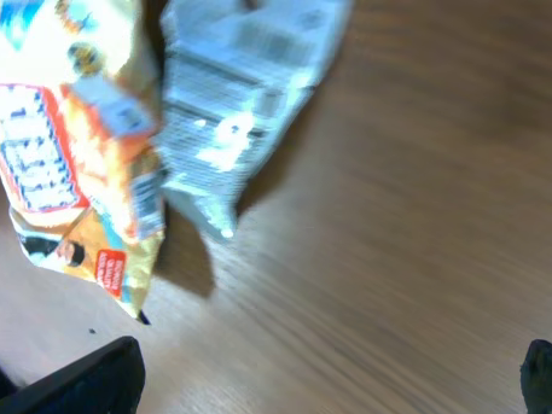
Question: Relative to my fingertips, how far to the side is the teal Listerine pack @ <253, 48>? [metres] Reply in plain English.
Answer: Relative to the jaws, the side-to-side position of the teal Listerine pack @ <253, 48> is 0.034 metres to the left.

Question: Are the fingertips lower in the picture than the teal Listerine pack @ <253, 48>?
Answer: Yes.

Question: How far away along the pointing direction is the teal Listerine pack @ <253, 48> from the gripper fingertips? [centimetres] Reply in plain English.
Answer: Only counting the approach direction, the teal Listerine pack @ <253, 48> is forward of the fingertip plane by 11.2 centimetres.

